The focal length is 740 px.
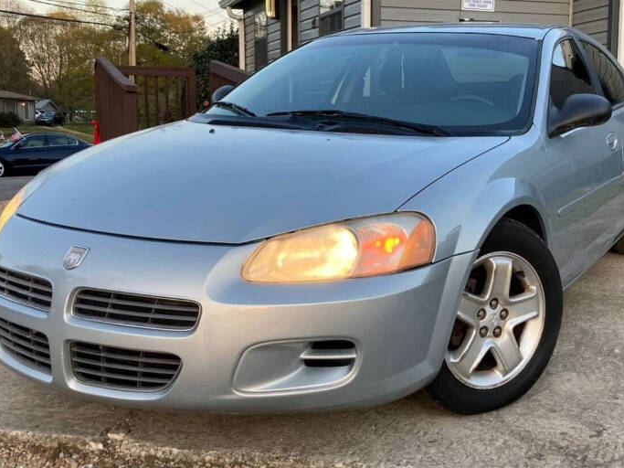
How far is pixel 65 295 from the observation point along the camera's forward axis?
2140 millimetres

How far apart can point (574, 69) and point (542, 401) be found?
1808mm

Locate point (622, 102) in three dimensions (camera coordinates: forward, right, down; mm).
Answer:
(4265, 1809, -763)

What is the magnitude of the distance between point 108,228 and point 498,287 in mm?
1341

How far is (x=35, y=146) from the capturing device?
18.7 m

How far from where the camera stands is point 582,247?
3334mm

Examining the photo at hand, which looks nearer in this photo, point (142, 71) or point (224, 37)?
point (142, 71)

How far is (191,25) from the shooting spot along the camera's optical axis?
212 ft

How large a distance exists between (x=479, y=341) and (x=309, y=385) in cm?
74

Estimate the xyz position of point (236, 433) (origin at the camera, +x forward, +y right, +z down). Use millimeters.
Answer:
(2471, -255, 670)

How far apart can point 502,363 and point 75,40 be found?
68808 millimetres

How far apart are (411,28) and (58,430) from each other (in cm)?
257

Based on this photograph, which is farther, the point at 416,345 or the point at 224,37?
the point at 224,37

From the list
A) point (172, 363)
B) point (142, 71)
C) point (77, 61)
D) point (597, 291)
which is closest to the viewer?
point (172, 363)

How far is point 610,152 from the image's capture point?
3639mm

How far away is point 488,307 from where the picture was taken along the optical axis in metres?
2.59

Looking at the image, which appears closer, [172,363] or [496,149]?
[172,363]

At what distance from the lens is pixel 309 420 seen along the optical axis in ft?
8.44

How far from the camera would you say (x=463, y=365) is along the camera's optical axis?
2521 mm

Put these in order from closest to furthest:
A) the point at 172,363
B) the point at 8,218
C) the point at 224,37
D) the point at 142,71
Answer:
the point at 172,363 → the point at 8,218 → the point at 142,71 → the point at 224,37

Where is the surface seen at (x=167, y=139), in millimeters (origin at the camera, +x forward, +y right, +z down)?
(2967, -581, -381)

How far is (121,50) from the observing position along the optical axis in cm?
6353

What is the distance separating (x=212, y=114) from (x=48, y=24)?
229 ft
